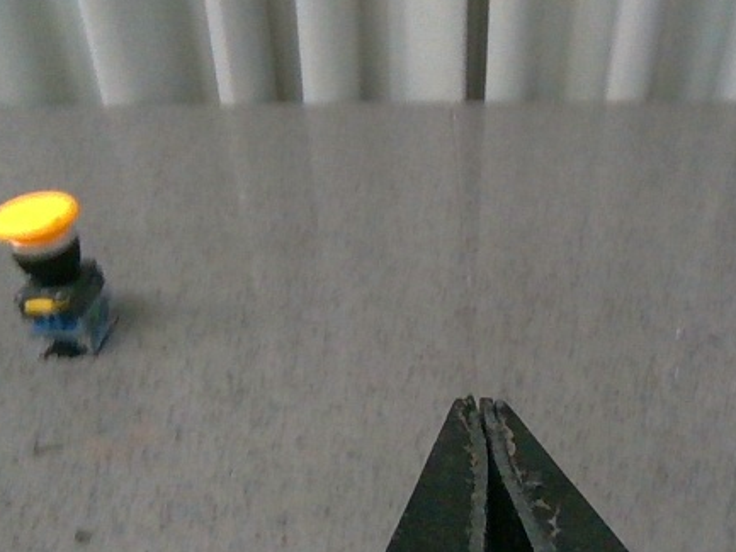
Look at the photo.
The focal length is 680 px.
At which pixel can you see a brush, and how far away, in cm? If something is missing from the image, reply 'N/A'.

N/A

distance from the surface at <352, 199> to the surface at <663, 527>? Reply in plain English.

Straight line: 30.0 cm.

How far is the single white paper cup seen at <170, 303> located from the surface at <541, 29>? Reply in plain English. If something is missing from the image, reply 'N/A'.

N/A

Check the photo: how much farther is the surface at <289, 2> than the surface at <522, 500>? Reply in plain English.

56.4 cm, approximately.

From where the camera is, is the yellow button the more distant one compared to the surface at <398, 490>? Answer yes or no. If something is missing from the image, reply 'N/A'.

Yes.

